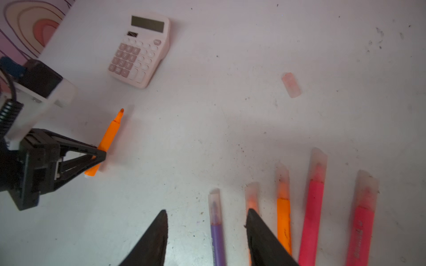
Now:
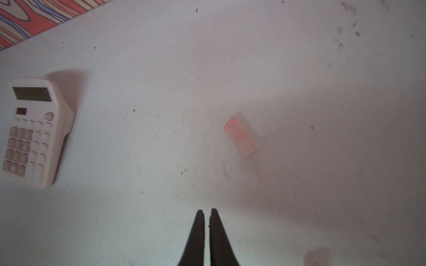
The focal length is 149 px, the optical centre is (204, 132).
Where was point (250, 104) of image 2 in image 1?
[301, 71]
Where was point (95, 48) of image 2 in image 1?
[191, 9]
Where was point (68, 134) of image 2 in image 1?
[162, 60]
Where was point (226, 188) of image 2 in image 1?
[274, 112]
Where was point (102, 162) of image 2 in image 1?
[187, 82]
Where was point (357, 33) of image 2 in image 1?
[380, 47]
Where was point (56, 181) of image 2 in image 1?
[147, 87]
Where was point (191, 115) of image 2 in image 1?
[259, 68]
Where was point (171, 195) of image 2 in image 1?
[236, 109]
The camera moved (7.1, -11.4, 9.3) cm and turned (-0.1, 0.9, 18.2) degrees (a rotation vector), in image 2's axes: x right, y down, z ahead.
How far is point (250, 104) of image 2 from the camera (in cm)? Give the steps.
In image 1: (301, 71)
Lens distortion: small
Without the rotation = (301, 71) rotated by (0.1, -0.9, -18.2) degrees = (274, 45)
Parallax in y = 45 - 104 = -59 px
Pixels from centre = 45 - 132 = -87 px
Depth = (focal length × move down - pixels from centre × move ahead) / parallax = (149 × (-11.4) - (-87) × 9.3) / (-59) = (-1698.6 - (-809.1)) / (-59) = -889.5 / (-59) = 15.1 cm
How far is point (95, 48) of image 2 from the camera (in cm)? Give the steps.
In image 1: (191, 9)
Lens distortion: small, but non-square pixels can throw off triangulation
Depth by eye ≈ 26.3 cm
